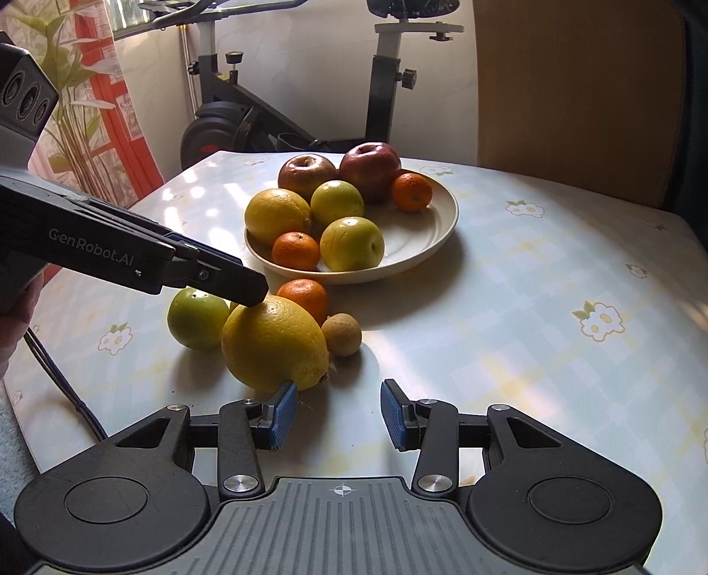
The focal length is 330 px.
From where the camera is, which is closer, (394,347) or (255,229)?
(394,347)

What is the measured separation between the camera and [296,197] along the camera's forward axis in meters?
0.28

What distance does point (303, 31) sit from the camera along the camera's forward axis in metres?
0.83

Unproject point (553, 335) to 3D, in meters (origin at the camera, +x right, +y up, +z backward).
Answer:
(0.147, -0.017, -0.192)

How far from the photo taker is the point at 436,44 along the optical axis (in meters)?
0.73

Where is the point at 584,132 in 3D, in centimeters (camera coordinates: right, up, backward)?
(33.3, 24.1, -30.6)

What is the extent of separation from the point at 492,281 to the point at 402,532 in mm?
229

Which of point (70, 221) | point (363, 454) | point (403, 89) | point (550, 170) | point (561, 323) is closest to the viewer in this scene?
point (70, 221)

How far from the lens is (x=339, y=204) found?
0.27m

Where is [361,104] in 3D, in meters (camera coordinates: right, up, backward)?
(0.075, 0.704, -0.977)

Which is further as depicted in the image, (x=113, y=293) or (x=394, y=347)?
(x=113, y=293)

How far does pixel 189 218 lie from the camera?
40.3 cm

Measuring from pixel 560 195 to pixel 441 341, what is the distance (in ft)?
0.94

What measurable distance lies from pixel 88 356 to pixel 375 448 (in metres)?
0.27

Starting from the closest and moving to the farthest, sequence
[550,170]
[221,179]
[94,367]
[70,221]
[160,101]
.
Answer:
[70,221] < [94,367] < [550,170] < [221,179] < [160,101]

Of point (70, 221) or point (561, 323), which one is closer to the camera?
point (70, 221)

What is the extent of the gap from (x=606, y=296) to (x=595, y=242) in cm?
8.4

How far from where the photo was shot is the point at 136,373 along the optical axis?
0.743 feet

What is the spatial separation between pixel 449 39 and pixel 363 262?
665 millimetres

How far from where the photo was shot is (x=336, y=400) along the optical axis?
0.626ft

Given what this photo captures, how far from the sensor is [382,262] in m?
0.26

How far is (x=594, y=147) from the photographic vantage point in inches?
12.26

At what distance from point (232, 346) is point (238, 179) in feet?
1.35
